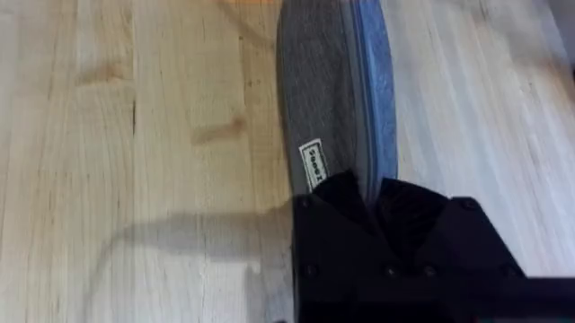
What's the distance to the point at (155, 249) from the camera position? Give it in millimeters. 246
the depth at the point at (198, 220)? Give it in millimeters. 254
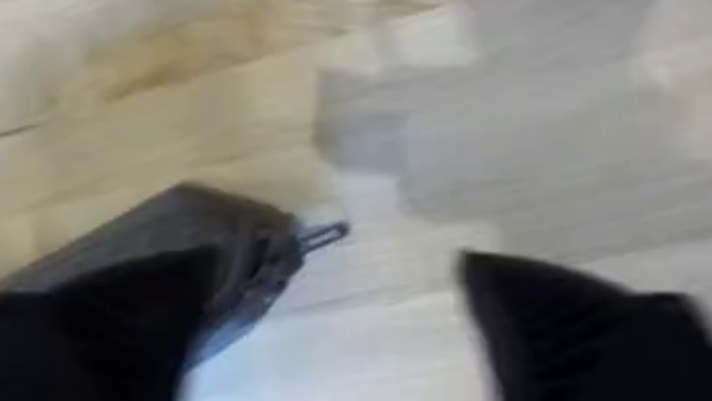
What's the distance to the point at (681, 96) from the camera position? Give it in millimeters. 328
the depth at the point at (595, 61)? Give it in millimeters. 329
